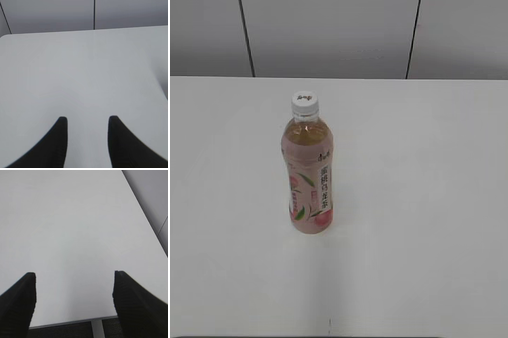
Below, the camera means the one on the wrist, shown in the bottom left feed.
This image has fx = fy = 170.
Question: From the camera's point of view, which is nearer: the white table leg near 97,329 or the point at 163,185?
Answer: point at 163,185

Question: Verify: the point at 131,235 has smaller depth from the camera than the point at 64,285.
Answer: No.

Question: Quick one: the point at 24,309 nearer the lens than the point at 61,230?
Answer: Yes.

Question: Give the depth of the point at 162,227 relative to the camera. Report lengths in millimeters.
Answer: 482

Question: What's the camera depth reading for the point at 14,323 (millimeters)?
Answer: 82

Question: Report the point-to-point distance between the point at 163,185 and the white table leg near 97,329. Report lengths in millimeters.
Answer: 809

